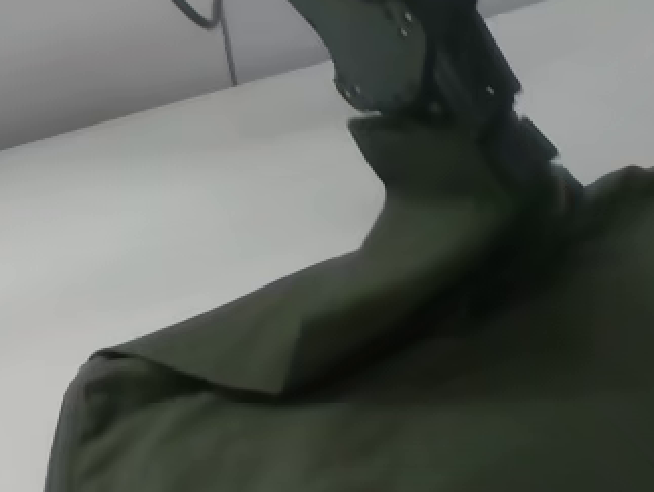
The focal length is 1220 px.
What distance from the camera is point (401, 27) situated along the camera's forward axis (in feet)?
1.588

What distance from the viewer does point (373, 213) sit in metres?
0.631

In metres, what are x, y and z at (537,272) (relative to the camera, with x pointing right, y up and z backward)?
(0.090, -0.011, -0.523)

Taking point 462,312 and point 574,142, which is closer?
point 462,312

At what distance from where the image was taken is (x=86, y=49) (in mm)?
870

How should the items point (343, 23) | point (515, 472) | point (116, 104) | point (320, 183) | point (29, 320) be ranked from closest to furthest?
point (515, 472) → point (343, 23) → point (29, 320) → point (320, 183) → point (116, 104)

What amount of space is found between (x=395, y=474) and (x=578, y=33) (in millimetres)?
513

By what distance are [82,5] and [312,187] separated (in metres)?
0.278

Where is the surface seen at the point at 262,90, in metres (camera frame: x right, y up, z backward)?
(-0.045, 0.109, -0.856)

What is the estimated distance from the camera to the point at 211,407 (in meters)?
0.470

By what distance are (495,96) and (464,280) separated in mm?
78

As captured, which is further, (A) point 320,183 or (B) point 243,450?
(A) point 320,183

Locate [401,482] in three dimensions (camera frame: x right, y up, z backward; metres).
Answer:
(0.025, -0.079, -0.408)

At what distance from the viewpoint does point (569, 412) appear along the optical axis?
42.8 cm

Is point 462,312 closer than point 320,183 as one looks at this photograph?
Yes

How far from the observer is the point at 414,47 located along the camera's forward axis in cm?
48.7

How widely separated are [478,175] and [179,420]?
0.159m

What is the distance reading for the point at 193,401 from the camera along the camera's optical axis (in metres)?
0.477

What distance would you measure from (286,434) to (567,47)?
1.520ft

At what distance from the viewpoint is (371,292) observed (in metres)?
0.501

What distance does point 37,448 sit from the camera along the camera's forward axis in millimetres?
486

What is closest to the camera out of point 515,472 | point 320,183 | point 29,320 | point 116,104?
point 515,472

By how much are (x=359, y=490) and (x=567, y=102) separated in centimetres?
38.4
